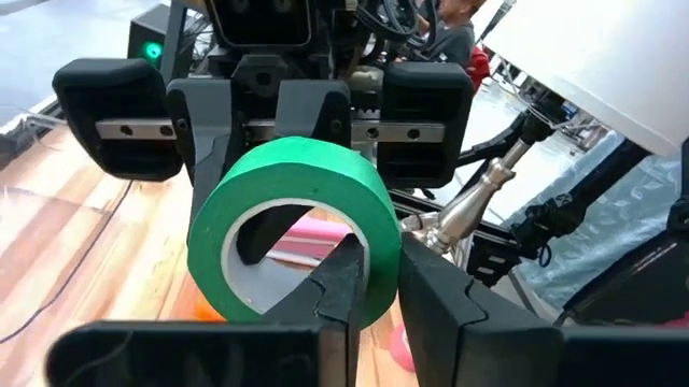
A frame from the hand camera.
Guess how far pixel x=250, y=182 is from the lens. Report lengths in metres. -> About 0.087 metres.
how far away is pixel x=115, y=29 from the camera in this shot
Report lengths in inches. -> About 104.7 inches.
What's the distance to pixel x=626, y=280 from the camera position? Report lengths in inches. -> About 75.1 inches.
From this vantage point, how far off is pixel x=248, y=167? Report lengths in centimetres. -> About 8.9 centimetres.
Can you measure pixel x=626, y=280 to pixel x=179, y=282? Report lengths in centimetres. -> About 232.5 centimetres.
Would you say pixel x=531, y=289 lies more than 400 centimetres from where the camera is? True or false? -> False.
